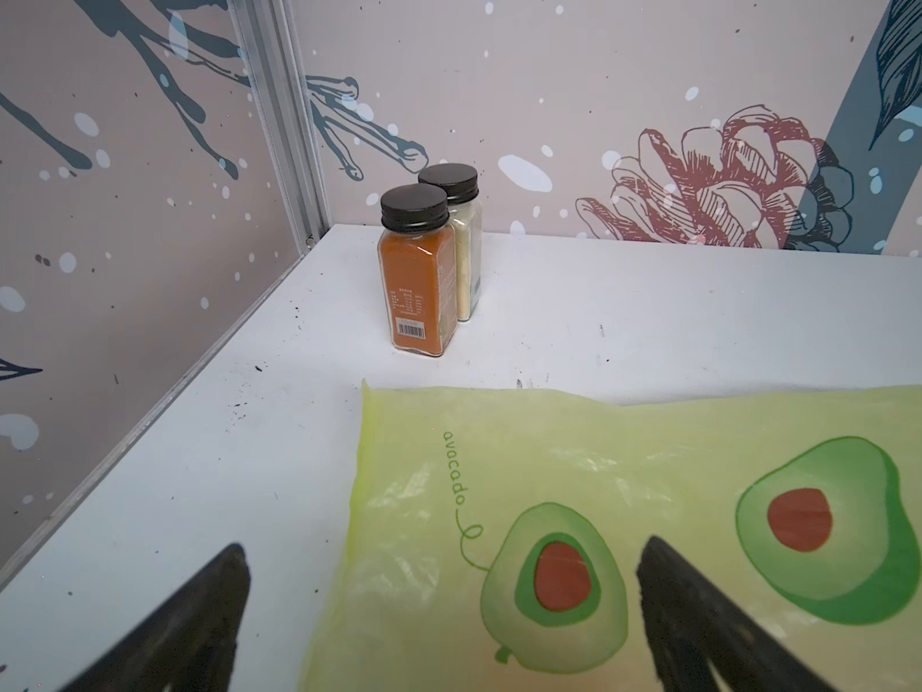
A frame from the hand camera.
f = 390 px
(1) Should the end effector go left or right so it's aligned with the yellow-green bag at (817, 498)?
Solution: right
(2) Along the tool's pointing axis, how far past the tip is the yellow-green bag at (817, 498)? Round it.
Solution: 8 centimetres
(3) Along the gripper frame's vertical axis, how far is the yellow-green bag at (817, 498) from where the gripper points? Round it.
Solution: 7 centimetres down
